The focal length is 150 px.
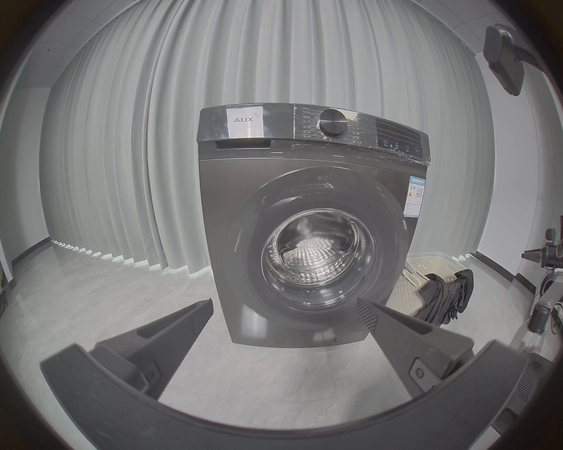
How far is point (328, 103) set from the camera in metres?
0.722

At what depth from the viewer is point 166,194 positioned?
2.786 ft

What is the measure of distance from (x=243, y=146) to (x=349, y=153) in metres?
0.230

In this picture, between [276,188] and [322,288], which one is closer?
[276,188]

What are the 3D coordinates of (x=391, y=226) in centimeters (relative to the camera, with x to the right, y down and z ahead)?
(26.4, 0.3, 31.7)

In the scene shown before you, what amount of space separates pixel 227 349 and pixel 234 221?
60.4 centimetres

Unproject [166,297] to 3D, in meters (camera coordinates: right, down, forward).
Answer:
(-0.706, 0.453, 0.751)

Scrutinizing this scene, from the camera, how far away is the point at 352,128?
11.01 inches

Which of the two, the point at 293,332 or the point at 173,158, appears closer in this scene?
the point at 293,332

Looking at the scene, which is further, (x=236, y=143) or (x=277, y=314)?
(x=277, y=314)

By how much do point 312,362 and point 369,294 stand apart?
0.400 metres

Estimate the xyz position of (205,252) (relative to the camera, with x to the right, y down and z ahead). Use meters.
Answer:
(-0.538, 0.196, 1.017)

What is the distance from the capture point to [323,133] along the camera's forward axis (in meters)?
0.282

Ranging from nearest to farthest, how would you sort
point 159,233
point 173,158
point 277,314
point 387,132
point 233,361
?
point 387,132, point 277,314, point 233,361, point 173,158, point 159,233

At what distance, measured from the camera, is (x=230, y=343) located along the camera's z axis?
55.9 centimetres

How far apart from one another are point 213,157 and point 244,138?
8.5cm

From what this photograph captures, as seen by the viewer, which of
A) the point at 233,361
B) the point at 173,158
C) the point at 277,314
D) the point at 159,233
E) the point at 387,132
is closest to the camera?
the point at 387,132

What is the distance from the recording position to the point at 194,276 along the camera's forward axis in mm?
974

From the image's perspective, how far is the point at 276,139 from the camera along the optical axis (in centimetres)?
28.9

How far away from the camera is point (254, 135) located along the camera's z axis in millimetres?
285

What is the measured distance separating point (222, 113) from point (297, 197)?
25.3 centimetres

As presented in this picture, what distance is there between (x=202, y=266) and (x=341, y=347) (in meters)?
1.016

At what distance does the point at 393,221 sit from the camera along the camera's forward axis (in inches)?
12.22
